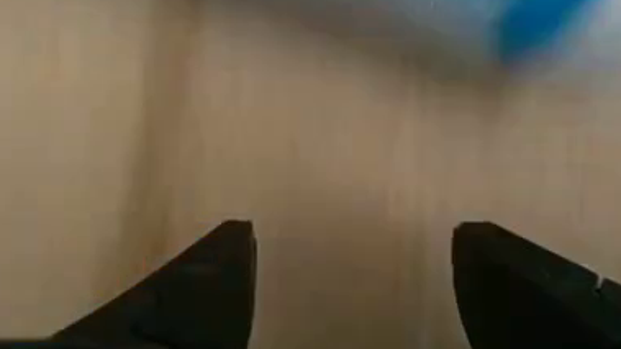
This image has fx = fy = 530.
<question>Distance of the spot at (x=475, y=249) from the lens? (Unit: cm) A rough figure will do. Spell it out.</question>
<answer>Nine centimetres.</answer>
<question>What is the distance between the camera and the spot at (x=398, y=244)? (Unit: cm) A rough figure will do. Spell it out.</question>
<answer>Eleven centimetres.</answer>
<question>Report the depth value at the spot at (x=192, y=105). (Unit: cm) A rough figure will do. Spell it out.</question>
<answer>Eleven centimetres.</answer>
<question>does the spot at (x=448, y=159) sit further than 6.7 centimetres away from the lens</question>
<answer>Yes.</answer>
<question>Find the depth of the spot at (x=351, y=328). (Unit: cm) A rough figure will do. Spell it out.</question>
<answer>Eleven centimetres.</answer>
<question>I'd like the distance from the camera to the spot at (x=51, y=169). (Unit: cm) A rough figure will do. Spell it out.</question>
<answer>Ten centimetres.</answer>
